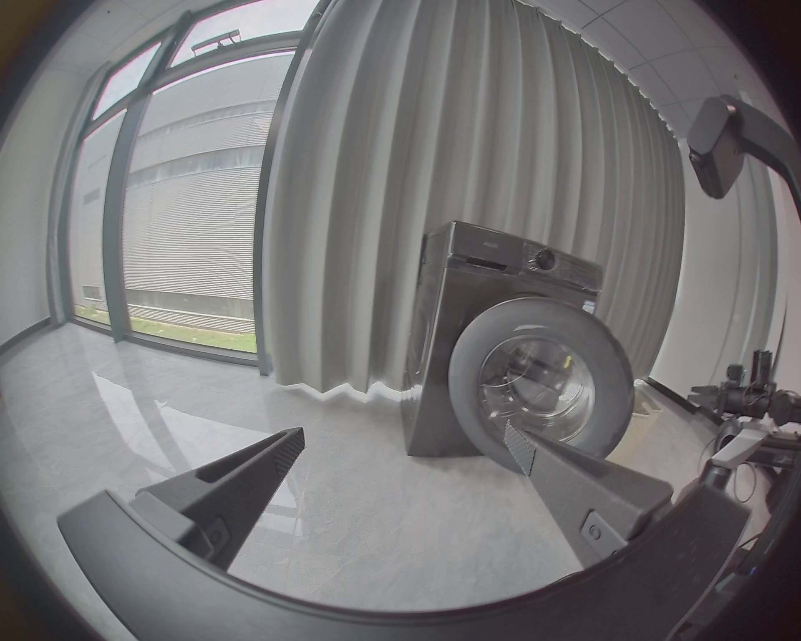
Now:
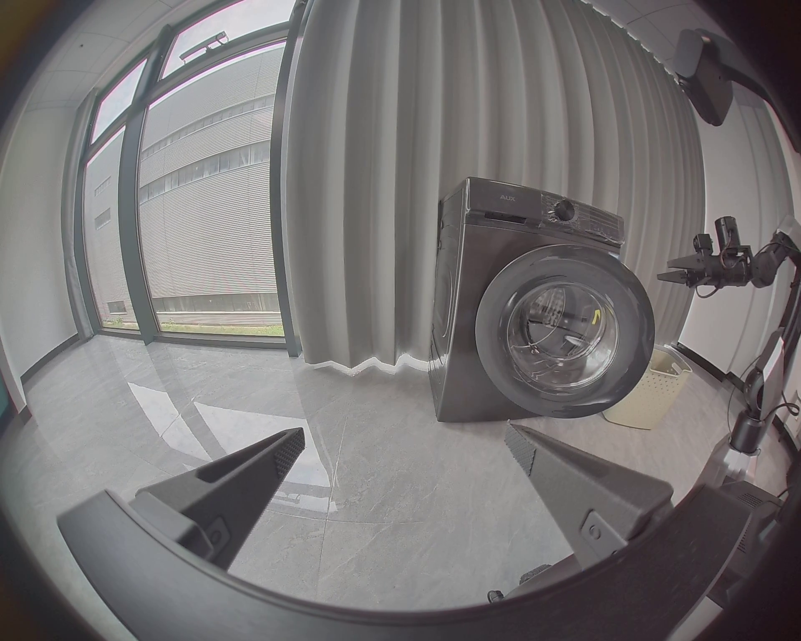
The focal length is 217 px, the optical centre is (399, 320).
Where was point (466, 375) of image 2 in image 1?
[437, 412]
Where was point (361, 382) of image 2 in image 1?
[331, 409]
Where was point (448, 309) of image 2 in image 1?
[424, 347]
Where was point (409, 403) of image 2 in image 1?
[379, 434]
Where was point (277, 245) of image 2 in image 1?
[258, 255]
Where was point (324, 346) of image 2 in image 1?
[296, 367]
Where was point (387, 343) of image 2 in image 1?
[360, 370]
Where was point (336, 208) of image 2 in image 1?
[321, 231]
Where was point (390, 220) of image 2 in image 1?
[373, 250]
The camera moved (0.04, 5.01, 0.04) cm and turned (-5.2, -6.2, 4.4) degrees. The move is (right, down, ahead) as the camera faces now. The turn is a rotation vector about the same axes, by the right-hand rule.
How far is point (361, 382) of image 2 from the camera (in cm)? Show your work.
In image 1: (331, 409)
Lens distortion: small
With the camera's turn undone = (331, 409) rotated by (5.2, 6.2, -4.4) degrees = (364, 389)
Shift in y = 389 - 382 = 7 px, too small to triangulate
Depth: about 103.2 cm
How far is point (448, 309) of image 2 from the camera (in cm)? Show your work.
In image 1: (424, 347)
Lens distortion: small
With the camera's turn undone = (424, 347) rotated by (5.2, 6.2, -4.4) degrees = (449, 325)
Shift in y = 325 - 309 = 16 px
Pixels from centre = 325 - 320 = 5 px
Depth = (focal length * move down - pixels from centre * move ahead) / shift = (217 * 5.01 - 5 * 0.04) / 16 = (1087.17 - 0.2) / 16 = 1086.97 / 16 = 67.9 cm
